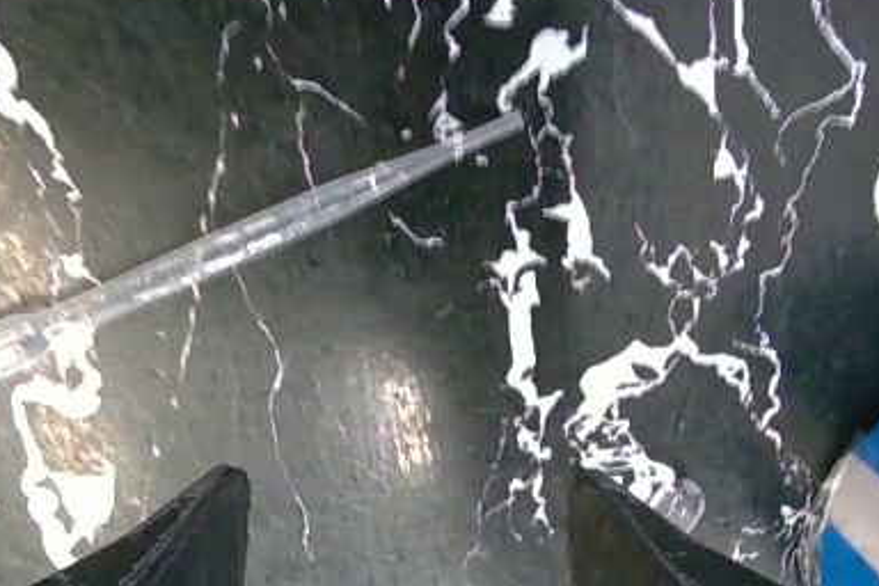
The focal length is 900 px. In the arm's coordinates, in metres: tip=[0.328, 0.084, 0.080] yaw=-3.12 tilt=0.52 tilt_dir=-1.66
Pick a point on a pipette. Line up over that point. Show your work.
Pipette: pixel (8, 346)
Where the gripper would land: (396, 356)
Offset right in the picture ≈ -0.090 m
Offset up in the picture ≈ 0.007 m
Picture right, in the arm's axes = (cos(yaw), sin(yaw)) = (cos(-3.12), sin(-3.12)) = (-1.000, -0.022)
Picture up, in the arm's axes = (-sin(yaw), cos(yaw)) = (0.022, -1.000)
Move = offset right × picture right + offset up × picture up = -0.090 × (-1.000, -0.022) + 0.007 × (0.022, -1.000) = (0.090, -0.005) m
Target = tip + move = (0.328, 0.084) + (0.090, -0.005) = (0.418, 0.079) m
Length of the move = √(0.090² + (-0.005)²) = 0.090 m
Lined up already (within 0.02 m)? 0.090 ≥ 0.02, so no
